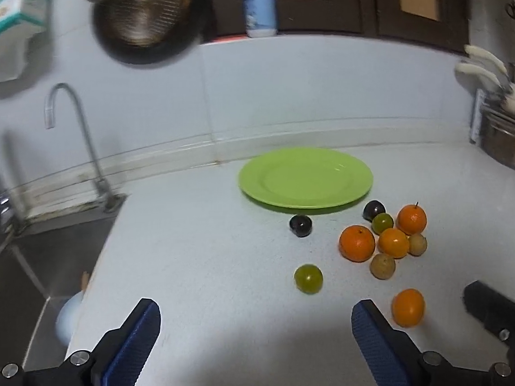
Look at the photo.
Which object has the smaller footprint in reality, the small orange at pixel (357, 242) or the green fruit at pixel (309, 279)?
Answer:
the green fruit
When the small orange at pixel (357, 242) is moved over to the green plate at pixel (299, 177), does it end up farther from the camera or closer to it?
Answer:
farther
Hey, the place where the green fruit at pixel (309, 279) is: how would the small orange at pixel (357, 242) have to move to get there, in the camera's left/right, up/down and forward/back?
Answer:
left by 5.5 centimeters, down by 3.2 centimeters, back by 2.4 centimeters
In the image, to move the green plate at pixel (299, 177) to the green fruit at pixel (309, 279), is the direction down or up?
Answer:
down
